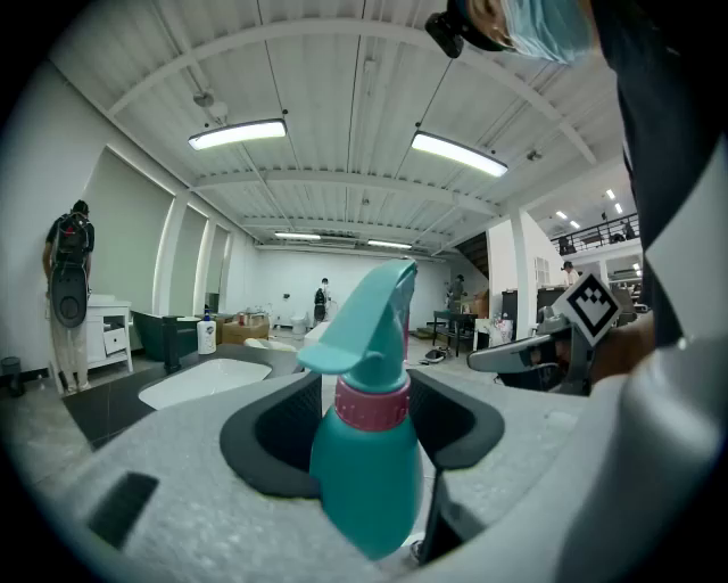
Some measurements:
closer one (the point at (237,315), the point at (261,206)) - The point at (237,315)
the point at (247,169) distance from viewpoint - 2.07 meters
closest between the point at (332,220) and the point at (264,252) - The point at (332,220)
the point at (484,330) distance to camera - 2.56 meters
point-to-point distance the point at (334,231)–the point at (237,315) - 3.21 meters
the point at (332,220)–the point at (484,330) distance - 3.98 meters
